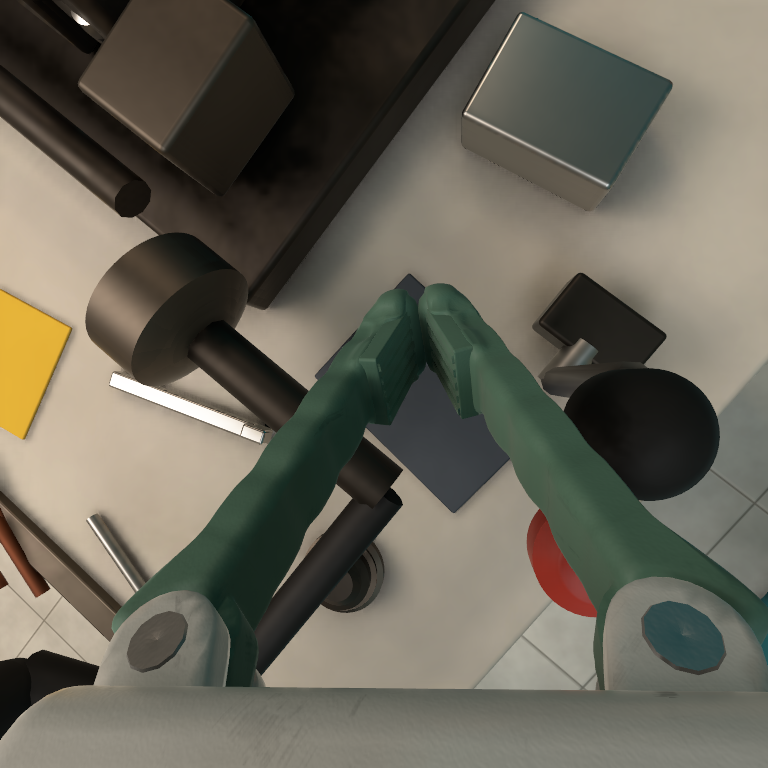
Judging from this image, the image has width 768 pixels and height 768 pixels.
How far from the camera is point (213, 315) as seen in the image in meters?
0.311

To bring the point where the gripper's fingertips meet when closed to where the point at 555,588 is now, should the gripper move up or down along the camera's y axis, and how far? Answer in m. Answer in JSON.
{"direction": "down", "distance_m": 0.077}

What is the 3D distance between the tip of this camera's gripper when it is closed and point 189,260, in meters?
0.188

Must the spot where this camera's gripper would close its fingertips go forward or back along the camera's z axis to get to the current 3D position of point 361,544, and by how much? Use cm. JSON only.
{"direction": "forward", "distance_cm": 12.6}

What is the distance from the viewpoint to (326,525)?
1.476ft

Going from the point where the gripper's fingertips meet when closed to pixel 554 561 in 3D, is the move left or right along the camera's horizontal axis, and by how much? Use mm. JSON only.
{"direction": "right", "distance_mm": 32}

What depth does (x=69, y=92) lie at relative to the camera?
16.89 inches

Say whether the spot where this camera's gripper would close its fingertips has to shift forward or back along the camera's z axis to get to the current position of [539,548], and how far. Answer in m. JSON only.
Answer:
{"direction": "back", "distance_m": 0.043}

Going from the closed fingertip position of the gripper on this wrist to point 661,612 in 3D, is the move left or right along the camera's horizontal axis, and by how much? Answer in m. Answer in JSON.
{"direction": "right", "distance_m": 0.023}

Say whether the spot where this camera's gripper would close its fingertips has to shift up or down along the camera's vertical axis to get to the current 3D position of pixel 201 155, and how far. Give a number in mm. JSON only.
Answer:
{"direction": "up", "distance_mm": 134}

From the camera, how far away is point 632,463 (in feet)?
0.486

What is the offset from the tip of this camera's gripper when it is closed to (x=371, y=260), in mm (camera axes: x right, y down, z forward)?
(-26, -92, 264)

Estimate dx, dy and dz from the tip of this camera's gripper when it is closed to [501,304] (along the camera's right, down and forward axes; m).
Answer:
(0.090, -0.049, 0.247)

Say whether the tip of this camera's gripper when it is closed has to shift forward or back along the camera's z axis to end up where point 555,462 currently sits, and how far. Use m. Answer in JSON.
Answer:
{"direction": "back", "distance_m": 0.079}

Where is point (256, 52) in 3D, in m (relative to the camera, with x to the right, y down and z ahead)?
(-0.082, -0.212, 0.305)

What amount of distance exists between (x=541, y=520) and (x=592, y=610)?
0.085ft

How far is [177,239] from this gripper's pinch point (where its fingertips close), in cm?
20.7

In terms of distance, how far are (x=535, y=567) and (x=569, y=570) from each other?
10 mm

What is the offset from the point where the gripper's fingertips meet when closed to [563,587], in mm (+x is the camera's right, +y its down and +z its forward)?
(34, 76, -48)
